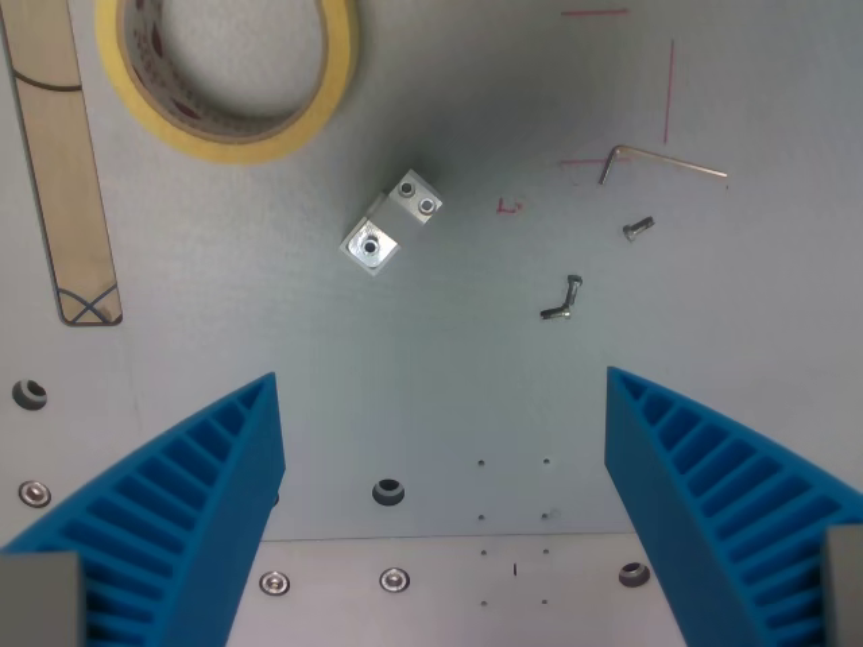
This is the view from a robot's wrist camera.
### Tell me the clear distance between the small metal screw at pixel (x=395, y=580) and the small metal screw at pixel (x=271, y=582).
5.2 cm

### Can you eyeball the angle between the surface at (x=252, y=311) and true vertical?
90 degrees

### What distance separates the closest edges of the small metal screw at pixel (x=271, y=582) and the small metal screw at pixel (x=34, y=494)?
12.5 cm

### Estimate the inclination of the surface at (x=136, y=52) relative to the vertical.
1 degree

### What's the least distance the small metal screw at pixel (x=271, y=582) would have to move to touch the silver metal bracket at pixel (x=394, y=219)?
20.3 cm

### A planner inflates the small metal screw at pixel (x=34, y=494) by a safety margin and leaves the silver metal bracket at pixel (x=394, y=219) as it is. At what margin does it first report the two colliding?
22.6 cm

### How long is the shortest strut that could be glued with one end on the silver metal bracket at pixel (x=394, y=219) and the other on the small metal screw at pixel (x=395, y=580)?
19.2 cm

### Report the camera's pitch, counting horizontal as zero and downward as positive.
67 degrees

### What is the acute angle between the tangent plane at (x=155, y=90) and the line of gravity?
2 degrees

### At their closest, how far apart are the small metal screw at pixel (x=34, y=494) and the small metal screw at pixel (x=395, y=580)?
19.1 cm

